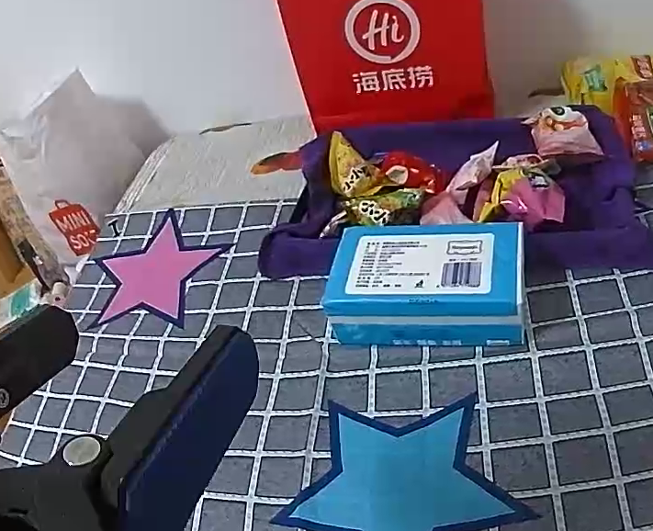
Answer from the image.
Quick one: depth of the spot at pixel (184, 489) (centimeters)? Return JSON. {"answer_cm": 9.2}
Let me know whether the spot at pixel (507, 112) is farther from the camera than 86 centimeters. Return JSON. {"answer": false}
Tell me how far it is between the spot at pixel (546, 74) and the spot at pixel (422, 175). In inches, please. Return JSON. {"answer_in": 11.2}
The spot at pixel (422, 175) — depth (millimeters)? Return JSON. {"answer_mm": 584}
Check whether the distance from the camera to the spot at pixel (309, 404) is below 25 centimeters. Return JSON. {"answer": false}
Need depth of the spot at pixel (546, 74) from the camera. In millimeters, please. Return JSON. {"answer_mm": 702}
